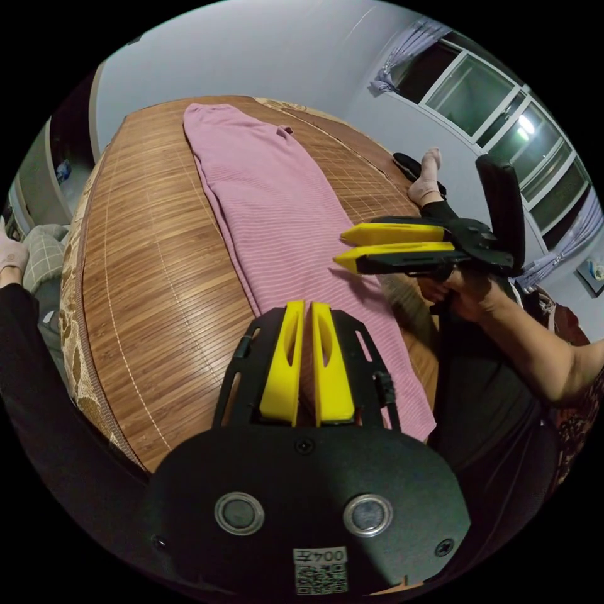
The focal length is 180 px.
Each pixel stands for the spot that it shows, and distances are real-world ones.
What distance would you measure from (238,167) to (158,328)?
35.3 centimetres

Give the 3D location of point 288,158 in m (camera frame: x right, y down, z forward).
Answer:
(-0.040, -0.385, 0.364)

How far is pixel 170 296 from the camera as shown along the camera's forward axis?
184 mm

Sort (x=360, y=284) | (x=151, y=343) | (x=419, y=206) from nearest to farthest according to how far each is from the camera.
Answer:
(x=151, y=343) → (x=360, y=284) → (x=419, y=206)

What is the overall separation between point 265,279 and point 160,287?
0.459 ft

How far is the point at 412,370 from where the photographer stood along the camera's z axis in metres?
0.270

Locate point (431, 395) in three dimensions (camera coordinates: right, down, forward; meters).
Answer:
(0.263, 0.179, 0.283)

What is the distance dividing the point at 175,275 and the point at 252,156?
0.355 meters

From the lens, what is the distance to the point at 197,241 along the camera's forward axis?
0.736 ft

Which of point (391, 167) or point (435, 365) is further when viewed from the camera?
point (391, 167)

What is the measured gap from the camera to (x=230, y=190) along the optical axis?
0.265 metres

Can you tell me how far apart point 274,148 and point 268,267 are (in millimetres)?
408

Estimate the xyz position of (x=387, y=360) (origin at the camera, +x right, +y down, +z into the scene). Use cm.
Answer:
(13.2, 8.3, 25.8)

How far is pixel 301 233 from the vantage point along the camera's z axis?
0.279 metres

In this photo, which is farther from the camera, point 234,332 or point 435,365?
point 435,365

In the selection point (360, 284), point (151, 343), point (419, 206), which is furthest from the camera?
point (419, 206)

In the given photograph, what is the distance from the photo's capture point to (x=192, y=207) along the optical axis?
0.243 meters

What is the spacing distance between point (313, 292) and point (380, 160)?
3.688ft

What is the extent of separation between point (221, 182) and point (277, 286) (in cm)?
24.6

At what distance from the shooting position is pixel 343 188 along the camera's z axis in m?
0.439

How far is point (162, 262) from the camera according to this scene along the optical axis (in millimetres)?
192

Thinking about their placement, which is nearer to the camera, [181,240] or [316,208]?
[181,240]

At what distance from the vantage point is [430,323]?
353mm
